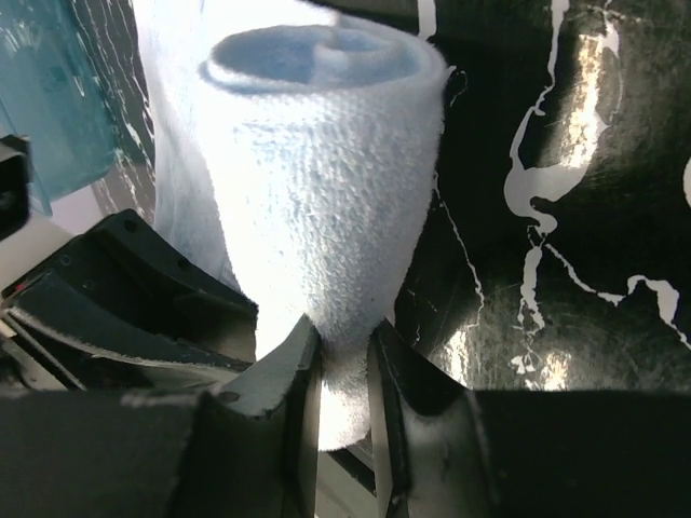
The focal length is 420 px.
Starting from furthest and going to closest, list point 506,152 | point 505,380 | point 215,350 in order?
point 215,350 > point 505,380 > point 506,152

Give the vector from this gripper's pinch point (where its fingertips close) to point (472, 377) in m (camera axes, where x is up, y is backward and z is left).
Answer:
(-0.023, -0.008, -0.047)

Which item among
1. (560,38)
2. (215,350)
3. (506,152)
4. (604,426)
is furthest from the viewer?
(215,350)

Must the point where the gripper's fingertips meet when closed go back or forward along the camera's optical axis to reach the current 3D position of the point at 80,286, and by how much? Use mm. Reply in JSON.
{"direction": "forward", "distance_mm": 43}

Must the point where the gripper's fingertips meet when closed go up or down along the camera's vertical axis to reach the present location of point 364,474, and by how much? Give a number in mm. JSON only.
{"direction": "down", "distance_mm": 122}

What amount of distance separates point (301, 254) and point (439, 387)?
0.172 ft

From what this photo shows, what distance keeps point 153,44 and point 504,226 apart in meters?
0.22

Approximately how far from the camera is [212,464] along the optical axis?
1.75 inches

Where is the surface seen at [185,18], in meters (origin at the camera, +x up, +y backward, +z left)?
(0.116, -0.198, 0.078)

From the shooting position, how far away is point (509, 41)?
9.9cm

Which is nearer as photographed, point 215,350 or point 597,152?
point 597,152

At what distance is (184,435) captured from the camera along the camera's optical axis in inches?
1.44

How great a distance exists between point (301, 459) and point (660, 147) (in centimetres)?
9.8

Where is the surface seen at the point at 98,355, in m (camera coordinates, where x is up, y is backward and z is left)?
(-0.040, -0.183, 0.110)

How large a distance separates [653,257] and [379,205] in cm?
6.4

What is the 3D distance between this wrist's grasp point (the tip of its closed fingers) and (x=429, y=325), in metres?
0.04

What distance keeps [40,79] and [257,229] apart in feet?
1.13

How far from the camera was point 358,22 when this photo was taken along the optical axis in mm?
124

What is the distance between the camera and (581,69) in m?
0.09

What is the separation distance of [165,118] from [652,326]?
10.39 inches

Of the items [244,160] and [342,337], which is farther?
[342,337]

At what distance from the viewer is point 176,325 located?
0.22 m

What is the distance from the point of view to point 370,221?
4.25 inches

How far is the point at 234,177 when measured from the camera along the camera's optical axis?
0.348 ft

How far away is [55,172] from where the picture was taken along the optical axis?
0.36 meters

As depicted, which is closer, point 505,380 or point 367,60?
point 367,60

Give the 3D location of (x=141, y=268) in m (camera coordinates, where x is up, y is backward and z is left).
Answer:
(-0.002, -0.210, 0.104)
